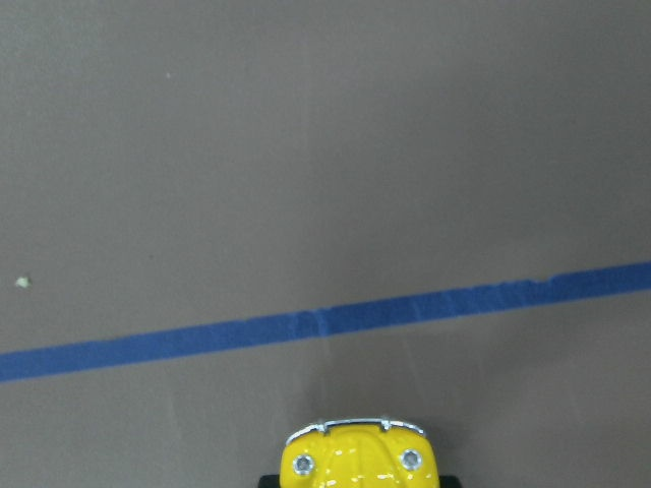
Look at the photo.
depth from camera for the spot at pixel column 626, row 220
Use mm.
170 millimetres
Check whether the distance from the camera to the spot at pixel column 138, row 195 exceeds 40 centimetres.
No
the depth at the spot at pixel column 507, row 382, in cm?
17.2 centimetres
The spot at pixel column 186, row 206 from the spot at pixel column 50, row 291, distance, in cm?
5.7 centimetres
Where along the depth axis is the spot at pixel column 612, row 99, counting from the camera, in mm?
168 millimetres
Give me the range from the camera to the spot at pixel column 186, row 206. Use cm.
16.7 centimetres
